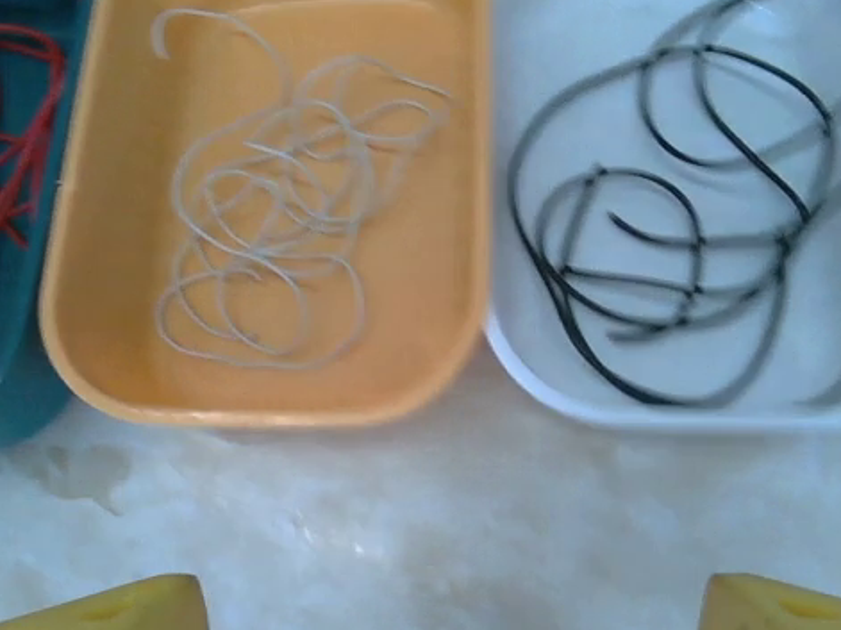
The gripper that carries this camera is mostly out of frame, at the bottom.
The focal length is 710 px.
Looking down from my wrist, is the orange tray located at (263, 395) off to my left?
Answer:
Yes.
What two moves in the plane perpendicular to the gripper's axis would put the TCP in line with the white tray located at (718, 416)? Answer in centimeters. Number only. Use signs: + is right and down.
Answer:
[8.8, 4.9]
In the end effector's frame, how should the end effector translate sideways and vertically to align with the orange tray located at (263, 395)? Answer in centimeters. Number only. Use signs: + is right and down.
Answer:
[-8.0, 7.9]
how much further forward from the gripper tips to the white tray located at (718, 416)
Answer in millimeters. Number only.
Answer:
128
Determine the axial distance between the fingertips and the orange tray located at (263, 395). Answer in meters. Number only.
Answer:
0.194
